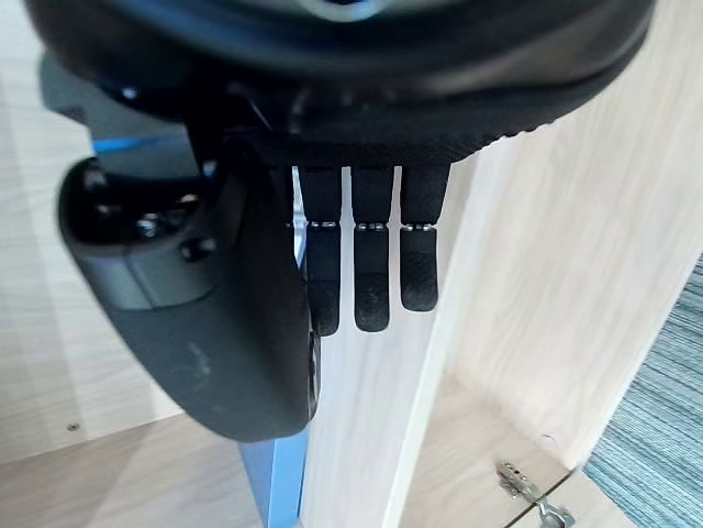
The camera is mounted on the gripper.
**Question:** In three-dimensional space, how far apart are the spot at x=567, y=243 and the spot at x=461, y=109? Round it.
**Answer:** The vector from the spot at x=567, y=243 to the spot at x=461, y=109 has a length of 47 cm.

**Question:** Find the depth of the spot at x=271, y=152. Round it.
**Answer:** The spot at x=271, y=152 is at a depth of 7 cm.

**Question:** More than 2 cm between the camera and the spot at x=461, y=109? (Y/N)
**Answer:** Y

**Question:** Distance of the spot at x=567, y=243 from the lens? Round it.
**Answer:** Measured from the camera, the spot at x=567, y=243 is 44 cm away.

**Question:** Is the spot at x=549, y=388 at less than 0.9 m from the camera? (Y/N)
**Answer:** Y

